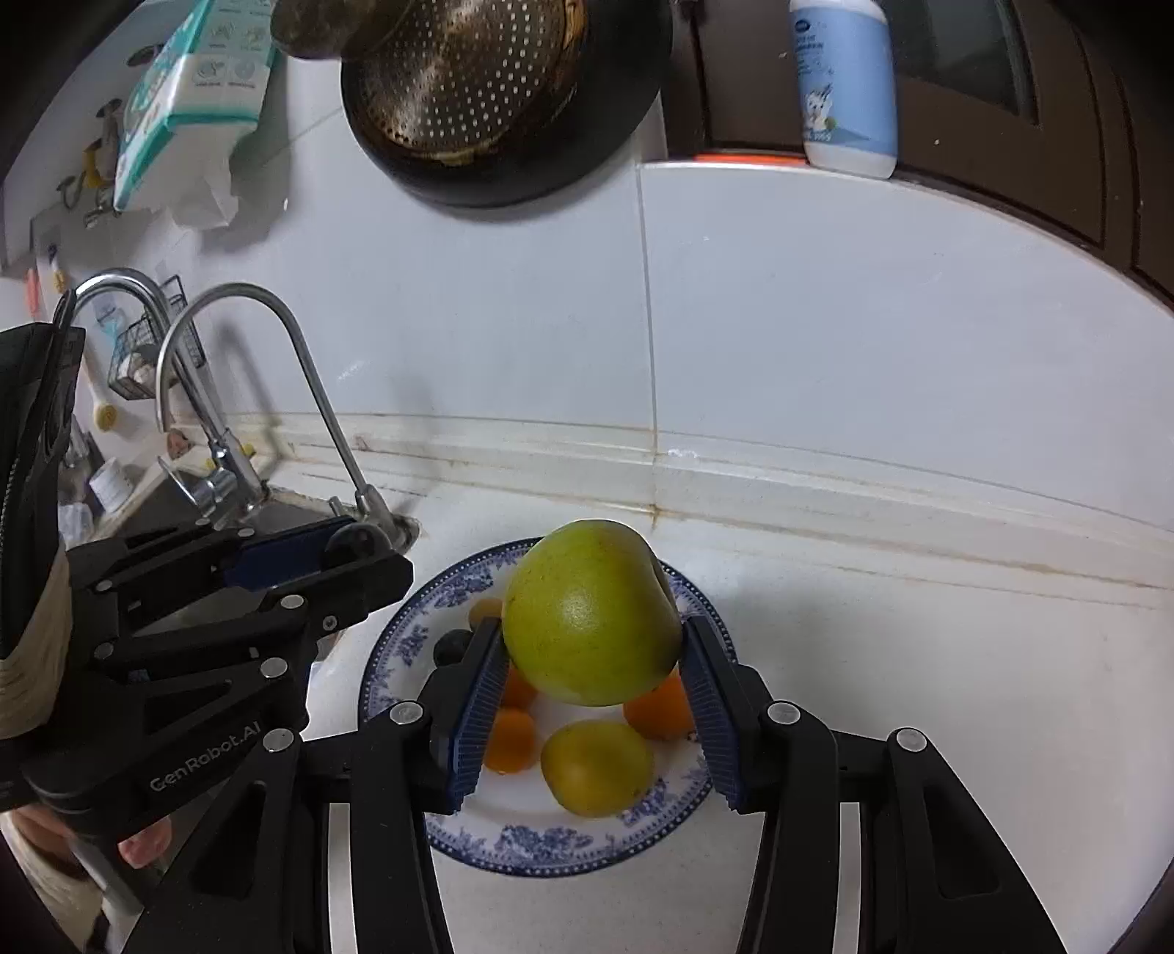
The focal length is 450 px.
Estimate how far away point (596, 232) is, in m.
0.24
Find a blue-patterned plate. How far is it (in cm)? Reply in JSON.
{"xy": [511, 826], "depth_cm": 17.7}
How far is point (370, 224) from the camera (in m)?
0.28
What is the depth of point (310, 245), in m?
0.30
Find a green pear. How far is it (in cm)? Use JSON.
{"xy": [588, 610], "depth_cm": 10.0}
